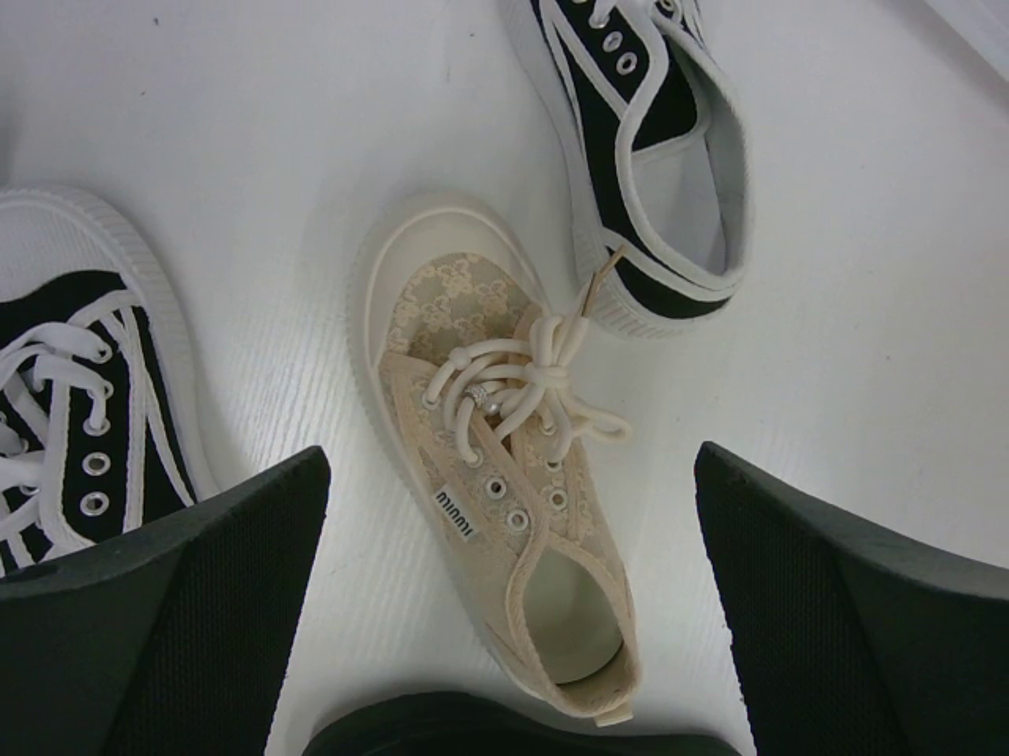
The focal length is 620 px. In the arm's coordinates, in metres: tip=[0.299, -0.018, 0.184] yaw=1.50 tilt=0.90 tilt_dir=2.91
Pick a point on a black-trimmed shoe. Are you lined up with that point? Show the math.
Black-trimmed shoe: at (100, 433)
Spot straight below the gripper: (458, 427)
Error right in the image ≈ -0.137 m
Error up in the image ≈ -0.001 m
Image right, in the arm's axes = (cos(yaw), sin(yaw)) = (cos(1.50), sin(1.50)) = (0.071, 0.997)
Image up, in the arm's axes = (-sin(yaw), cos(yaw)) = (-0.997, 0.071)
Move = error right · image right + error up · image up = -0.137 · (0.071, 0.997) + (-0.001) · (-0.997, 0.071) = (-0.009, -0.137) m
Goal = tip + move = (0.299, -0.018) + (-0.009, -0.137) = (0.290, -0.155) m
Distance to move = √((-0.009)² + (-0.137)²) = 0.137 m
Lined up (within 0.02 m)? 0.137 ≥ 0.02, so no
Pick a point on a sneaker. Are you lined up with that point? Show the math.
Sneaker: at (636, 93)
Spot straight below the gripper: (458, 427)
Error right in the image ≈ 0.067 m
Error up in the image ≈ 0.131 m
Image right, in the arm's axes = (cos(yaw), sin(yaw)) = (cos(1.50), sin(1.50)) = (0.071, 0.997)
Image up, in the arm's axes = (-sin(yaw), cos(yaw)) = (-0.997, 0.071)
Move = error right · image right + error up · image up = 0.067 · (0.071, 0.997) + 0.131 · (-0.997, 0.071) = (-0.126, 0.076) m
Goal = tip + move = (0.299, -0.018) + (-0.126, 0.076) = (0.173, 0.058) m
Distance to move = √((-0.126)² + 0.076²) = 0.147 m
Lined up (within 0.02 m)? 0.147 ≥ 0.02, so no
